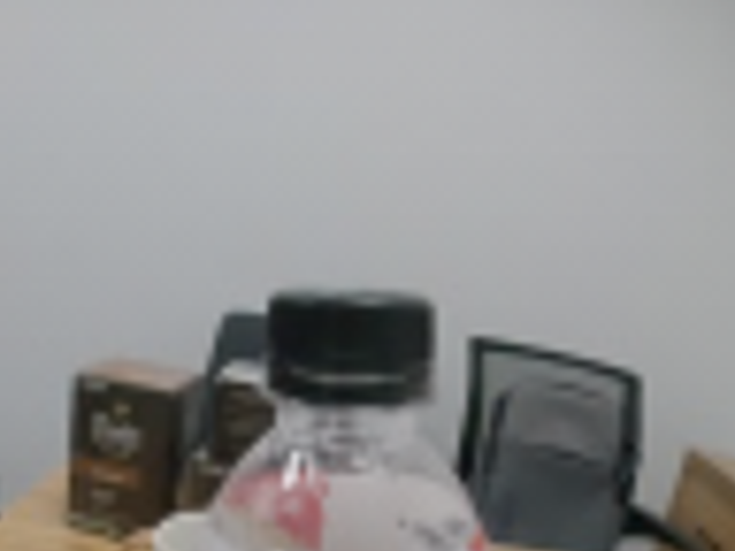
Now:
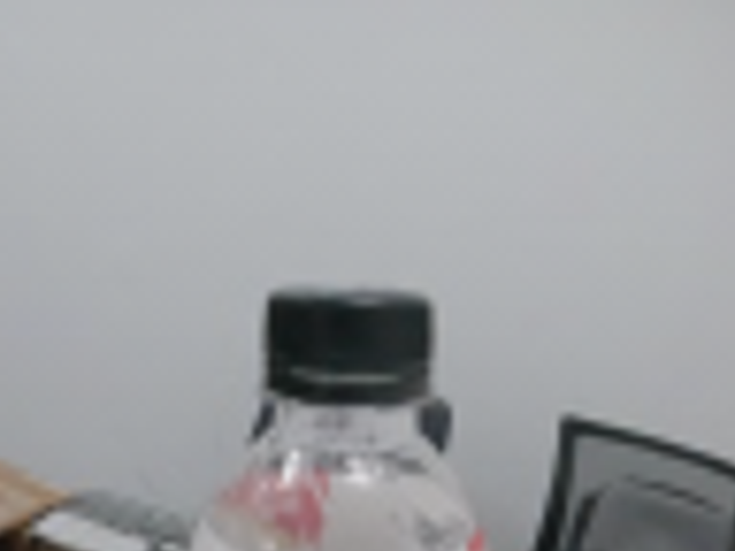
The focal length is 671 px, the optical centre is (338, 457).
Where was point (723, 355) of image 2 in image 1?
[599, 283]
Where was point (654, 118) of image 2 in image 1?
[533, 89]
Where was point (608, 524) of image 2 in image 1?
[519, 416]
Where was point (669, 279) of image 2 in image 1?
[549, 222]
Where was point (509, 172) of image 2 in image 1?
[409, 140]
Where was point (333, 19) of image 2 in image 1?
[252, 12]
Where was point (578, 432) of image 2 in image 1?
[484, 349]
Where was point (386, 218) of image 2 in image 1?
[305, 183]
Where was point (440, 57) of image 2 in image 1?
[347, 43]
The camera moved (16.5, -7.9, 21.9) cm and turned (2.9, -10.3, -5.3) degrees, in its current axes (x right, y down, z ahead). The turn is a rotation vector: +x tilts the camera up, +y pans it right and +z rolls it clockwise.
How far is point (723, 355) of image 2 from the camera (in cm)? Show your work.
Match in image 1: (599, 283)
Lens distortion: too large to triangulate
Depth by eye ≈ 135.3 cm
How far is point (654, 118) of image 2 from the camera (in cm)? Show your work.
Match in image 1: (533, 89)
Lens distortion: too large to triangulate
Depth by eye ≈ 125.4 cm
